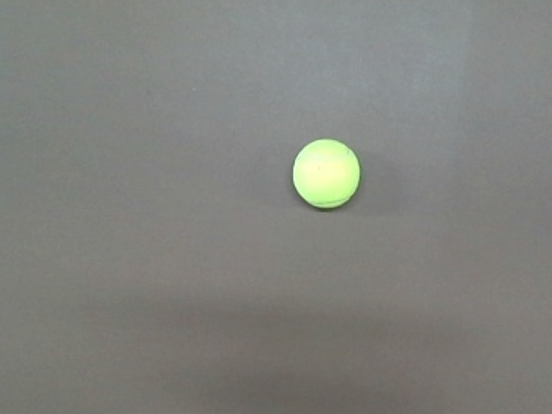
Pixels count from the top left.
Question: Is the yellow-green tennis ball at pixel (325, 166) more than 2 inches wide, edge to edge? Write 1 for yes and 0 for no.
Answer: 1

